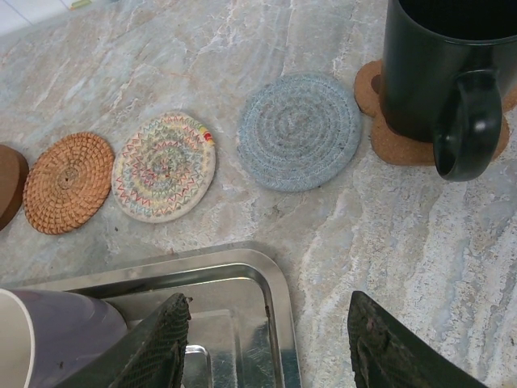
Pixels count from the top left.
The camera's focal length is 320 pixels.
alignment offset from the tool axis to the blue-grey coaster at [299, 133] (cm): right 2.6; up 0.5
the blue-grey coaster forward separation from the gripper tips along the gripper's axis (cm): 18.3
